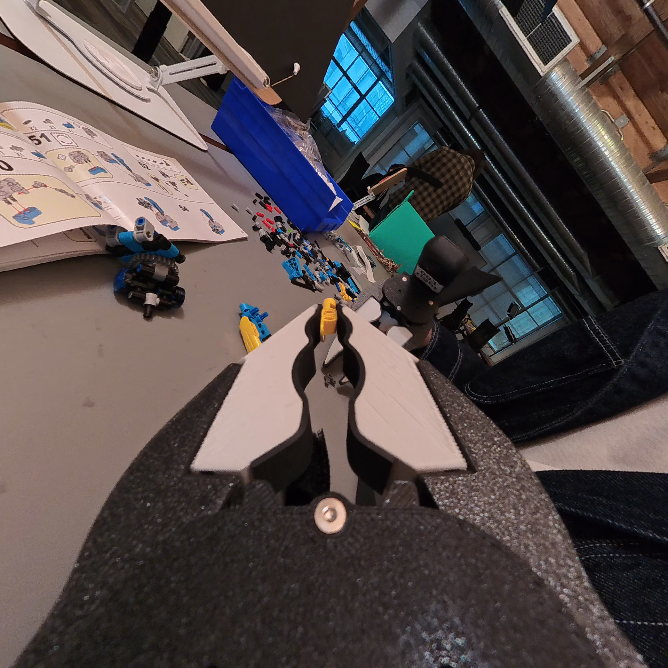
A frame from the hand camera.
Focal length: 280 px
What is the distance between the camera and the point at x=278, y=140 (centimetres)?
51.8 centimeters

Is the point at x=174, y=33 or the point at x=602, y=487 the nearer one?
The point at x=602, y=487

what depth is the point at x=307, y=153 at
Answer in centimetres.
60.2 centimeters

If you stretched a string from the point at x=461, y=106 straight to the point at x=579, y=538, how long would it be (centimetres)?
624.9 centimeters

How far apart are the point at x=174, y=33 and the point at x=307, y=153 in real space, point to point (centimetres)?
438.7 centimeters

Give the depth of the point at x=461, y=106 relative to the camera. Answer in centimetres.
464.8 centimeters

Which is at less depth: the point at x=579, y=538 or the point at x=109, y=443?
The point at x=109, y=443

